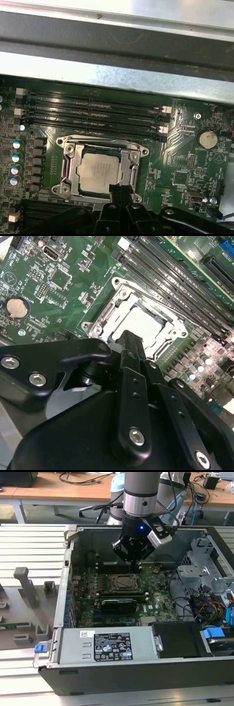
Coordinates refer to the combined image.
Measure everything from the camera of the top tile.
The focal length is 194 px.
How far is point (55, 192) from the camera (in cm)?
21.9
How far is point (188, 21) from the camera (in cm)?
20.9
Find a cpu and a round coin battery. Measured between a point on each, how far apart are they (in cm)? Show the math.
Cpu: at (99, 171), depth ≈ 21.1 cm
Round coin battery: at (207, 140), depth ≈ 21.0 cm
Offset in the image plane ≈ 12.3 cm
Depth offset = 21.1 - 21.0 = 0.1 cm
Total distance = √(offset in the image plane² + depth offset²) = √(12.3² + 0.1²) = 12.3 cm
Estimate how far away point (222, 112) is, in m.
0.214
